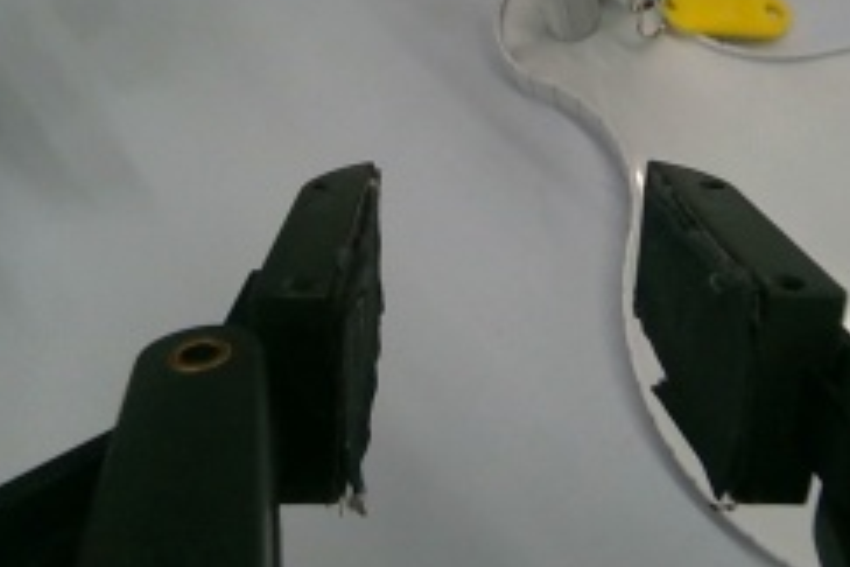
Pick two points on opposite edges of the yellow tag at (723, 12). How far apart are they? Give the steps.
Real span ≈ 4.4 cm
Endpoints: (665, 9), (787, 16)
Apparent span = √((787 − 665)² + (16 − 9)²) = 122 px
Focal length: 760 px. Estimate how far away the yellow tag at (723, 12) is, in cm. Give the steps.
Depth = focal length × real span / apparent span = 760 × 4.4 / 122 = 27.4 cm
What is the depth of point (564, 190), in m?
0.272
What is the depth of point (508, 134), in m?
0.285
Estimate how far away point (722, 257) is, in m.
0.079
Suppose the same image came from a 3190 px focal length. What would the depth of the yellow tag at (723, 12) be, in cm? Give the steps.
Depth = focal length × real span / apparent span = 3190 × 4.4 / 122 = 115.0 cm
